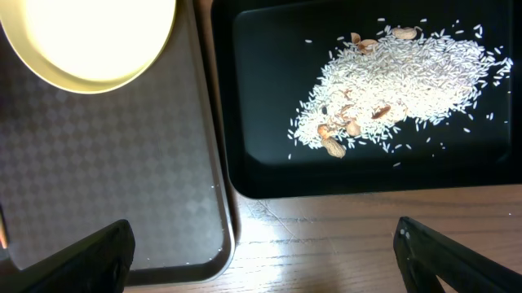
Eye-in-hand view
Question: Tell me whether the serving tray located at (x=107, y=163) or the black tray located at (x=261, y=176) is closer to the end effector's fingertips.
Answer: black tray

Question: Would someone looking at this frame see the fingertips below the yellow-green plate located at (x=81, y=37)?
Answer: yes

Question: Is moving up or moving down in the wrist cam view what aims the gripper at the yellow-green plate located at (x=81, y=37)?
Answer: up

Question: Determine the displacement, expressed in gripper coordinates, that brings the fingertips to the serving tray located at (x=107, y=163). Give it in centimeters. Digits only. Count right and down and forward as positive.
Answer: [-16.9, 6.8, 18.4]

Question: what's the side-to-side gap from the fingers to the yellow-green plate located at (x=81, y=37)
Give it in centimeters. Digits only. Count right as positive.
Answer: -18.7

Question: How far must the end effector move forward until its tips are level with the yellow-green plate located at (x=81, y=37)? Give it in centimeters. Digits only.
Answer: 22.4

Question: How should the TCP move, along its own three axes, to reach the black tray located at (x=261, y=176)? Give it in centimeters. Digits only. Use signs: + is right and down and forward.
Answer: [0.2, 7.2, 16.4]

